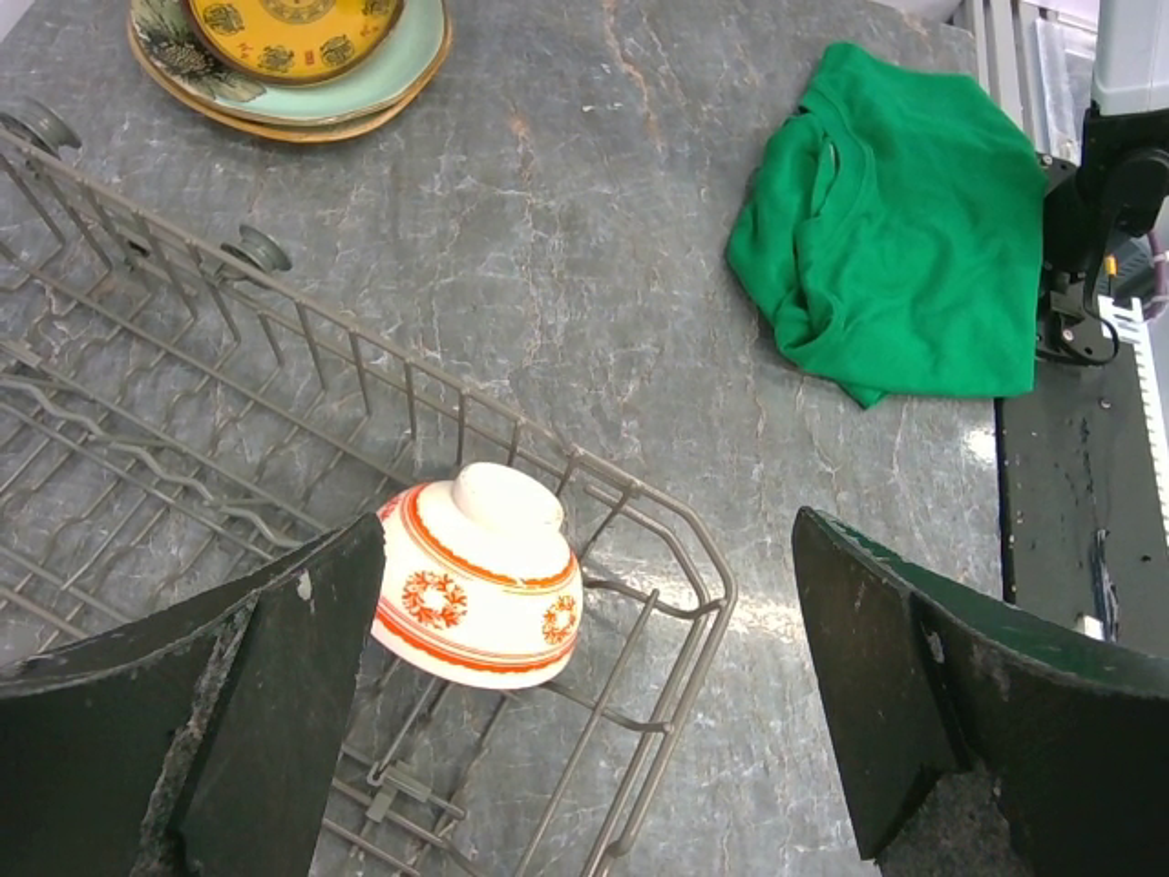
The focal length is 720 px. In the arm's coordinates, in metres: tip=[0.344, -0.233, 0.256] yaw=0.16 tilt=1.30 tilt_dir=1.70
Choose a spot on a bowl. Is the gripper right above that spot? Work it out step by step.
Bowl: at (479, 581)
Where the gripper would land: (545, 642)
Error right in the picture ≈ -0.027 m
Error up in the picture ≈ 0.021 m
Picture right, in the arm's axes = (cos(yaw), sin(yaw)) = (cos(0.16), sin(0.16)) = (0.987, 0.159)
Picture up, in the arm's axes = (-sin(yaw), cos(yaw)) = (-0.159, 0.987)
Move = error right · picture right + error up · picture up = -0.027 · (0.987, 0.159) + 0.021 · (-0.159, 0.987) = (-0.030, 0.016) m
New position = tip + move = (0.344, -0.233) + (-0.030, 0.016) = (0.314, -0.217) m
Length of the move = √((-0.030)² + 0.016²) = 0.034 m
Lined up (within 0.02 m)? 0.034 ≥ 0.02, so no
